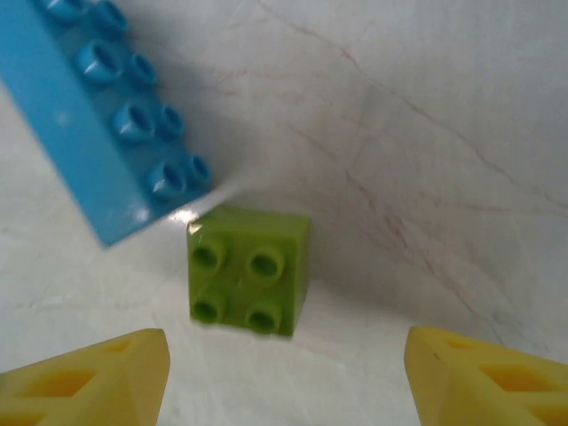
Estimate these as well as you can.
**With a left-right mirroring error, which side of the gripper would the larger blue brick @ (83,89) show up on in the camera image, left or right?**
right

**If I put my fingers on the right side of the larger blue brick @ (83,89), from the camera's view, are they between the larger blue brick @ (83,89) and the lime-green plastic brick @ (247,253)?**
yes

